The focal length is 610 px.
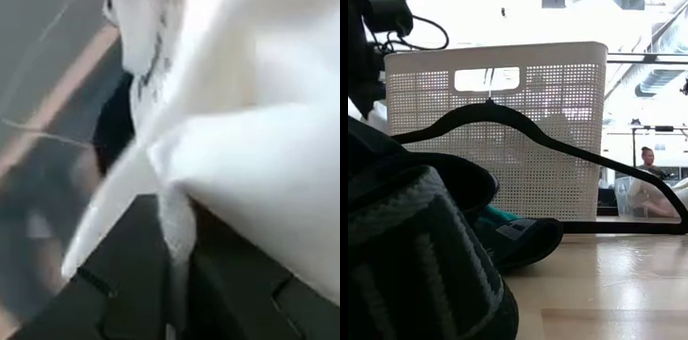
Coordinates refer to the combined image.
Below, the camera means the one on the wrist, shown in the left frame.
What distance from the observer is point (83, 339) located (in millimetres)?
61

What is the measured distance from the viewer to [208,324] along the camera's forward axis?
3.09 inches

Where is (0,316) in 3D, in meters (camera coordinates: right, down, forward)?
(-0.105, 0.090, 0.369)

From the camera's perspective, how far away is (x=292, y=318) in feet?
0.220

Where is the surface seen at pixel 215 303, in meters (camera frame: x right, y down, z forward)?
(0.005, 0.016, 0.074)

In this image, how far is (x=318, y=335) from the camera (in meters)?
0.064

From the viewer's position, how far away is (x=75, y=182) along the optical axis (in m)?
0.343

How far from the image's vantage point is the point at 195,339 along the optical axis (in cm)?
8.6

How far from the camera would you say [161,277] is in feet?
0.253

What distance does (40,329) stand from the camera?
2.45 inches

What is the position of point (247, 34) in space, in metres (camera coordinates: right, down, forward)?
(0.015, -0.027, 0.123)

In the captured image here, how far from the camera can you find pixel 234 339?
68mm
